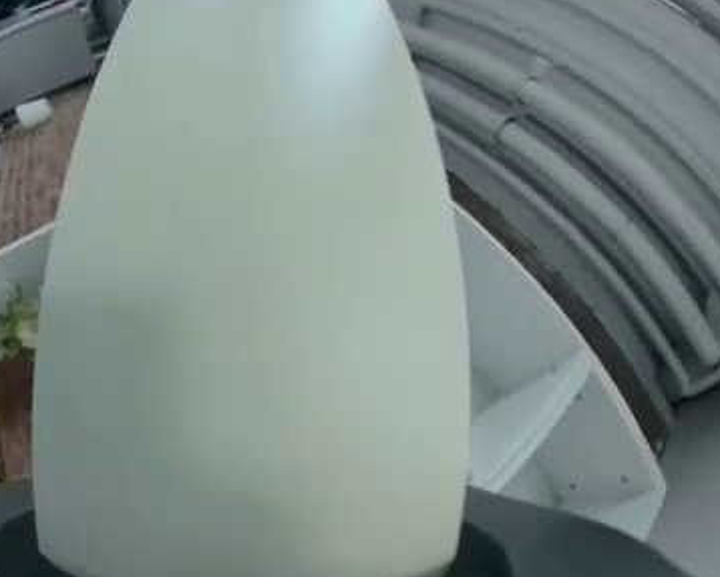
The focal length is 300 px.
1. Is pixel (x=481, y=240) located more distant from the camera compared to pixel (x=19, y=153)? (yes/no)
No
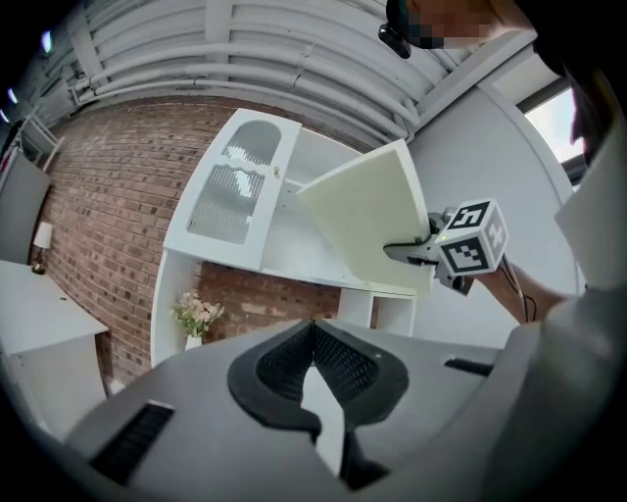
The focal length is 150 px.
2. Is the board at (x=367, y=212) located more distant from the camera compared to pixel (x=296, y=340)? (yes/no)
Yes
